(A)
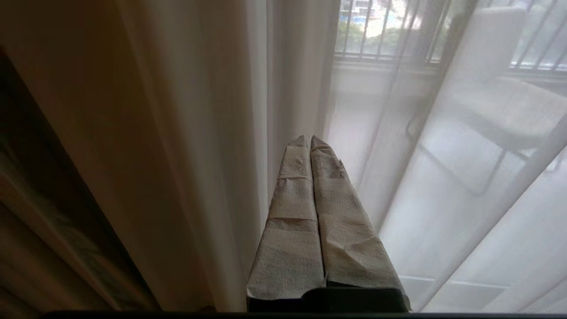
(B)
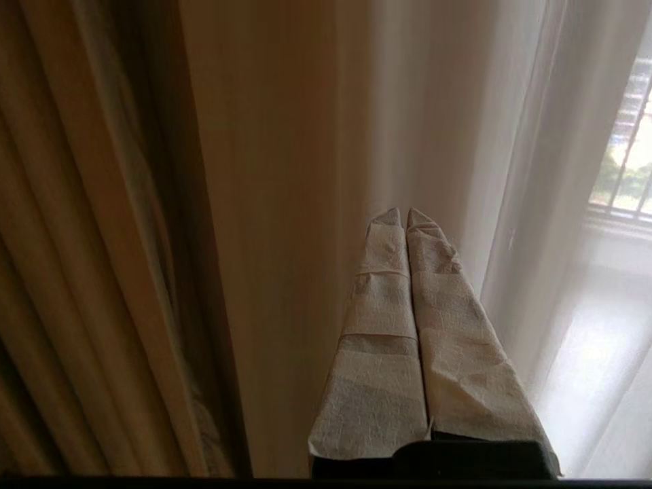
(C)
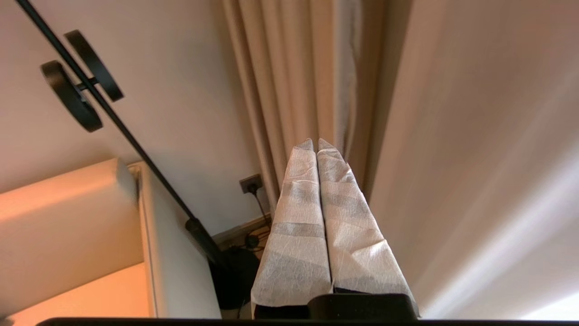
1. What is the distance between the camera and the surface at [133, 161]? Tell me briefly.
Looking through the camera, the surface at [133, 161] is about 35.7 inches away.
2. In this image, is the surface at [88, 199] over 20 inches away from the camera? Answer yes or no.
Yes.
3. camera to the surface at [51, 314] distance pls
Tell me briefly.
The distance between the lens and the surface at [51, 314] is 37.0 inches.
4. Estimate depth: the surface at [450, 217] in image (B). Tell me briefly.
The z-distance from the camera to the surface at [450, 217] in image (B) is 20.6 inches.
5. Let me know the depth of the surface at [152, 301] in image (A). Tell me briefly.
Measured from the camera, the surface at [152, 301] in image (A) is 33.1 inches away.
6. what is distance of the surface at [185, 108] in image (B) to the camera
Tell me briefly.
The depth of the surface at [185, 108] in image (B) is 21.0 inches.
